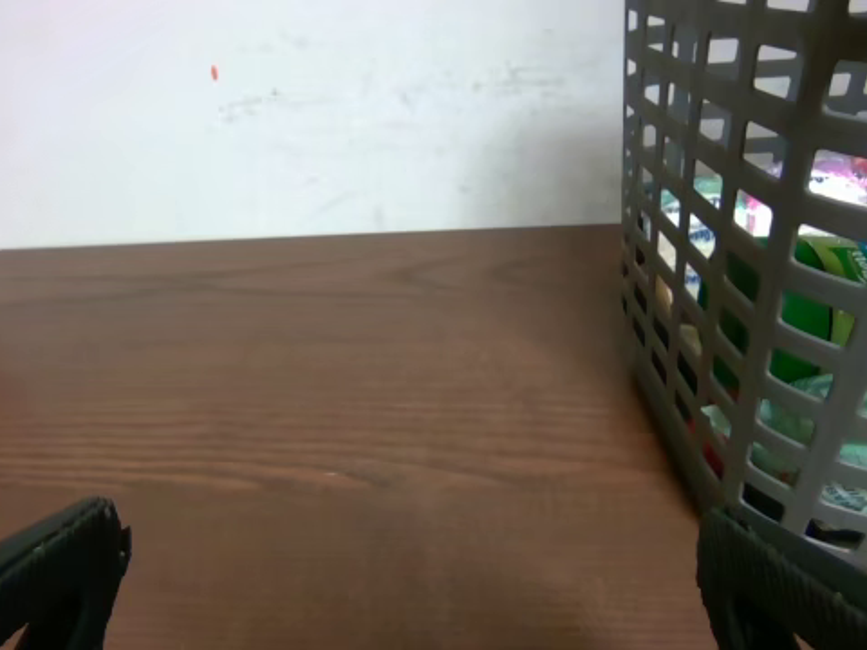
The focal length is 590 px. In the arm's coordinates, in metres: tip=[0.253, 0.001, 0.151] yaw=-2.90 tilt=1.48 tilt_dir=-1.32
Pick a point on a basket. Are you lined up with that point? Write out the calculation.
Basket: pixel (806, 100)
Going straight down, the gripper lands: below the picture
Gap right in the picture ≈ 0.110 m
Gap up in the picture ≈ 0.103 m
Picture right, in the arm's axes = (cos(yaw), sin(yaw)) = (cos(-2.90), sin(-2.90)) = (-0.971, -0.239)
Picture up, in the arm's axes = (-sin(yaw), cos(yaw)) = (0.239, -0.971)
Move = gap right * picture right + gap up * picture up = 0.110 * (-0.971, -0.239) + 0.103 * (0.239, -0.971) = (-0.082, -0.126) m
Target = tip + move = (0.253, 0.001) + (-0.082, -0.126) = (0.171, -0.125) m
Length of the move = sqrt((-0.082)^2 + (-0.126)^2) = 0.150 m
Lined up (within 0.02 m)? 0.150 >= 0.02, so no
